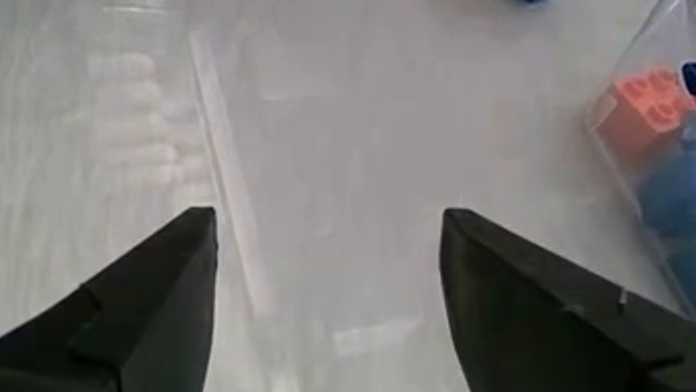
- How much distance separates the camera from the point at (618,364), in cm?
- The depth is 6.7 cm.
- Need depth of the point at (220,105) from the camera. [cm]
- It's 26.9 cm away.
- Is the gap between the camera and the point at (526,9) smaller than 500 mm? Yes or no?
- Yes.
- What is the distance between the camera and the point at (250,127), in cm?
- 26.8 cm.
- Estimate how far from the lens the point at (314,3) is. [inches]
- It's roughly 12.5 in from the lens.
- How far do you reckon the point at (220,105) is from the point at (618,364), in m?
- Best guess: 0.223 m.
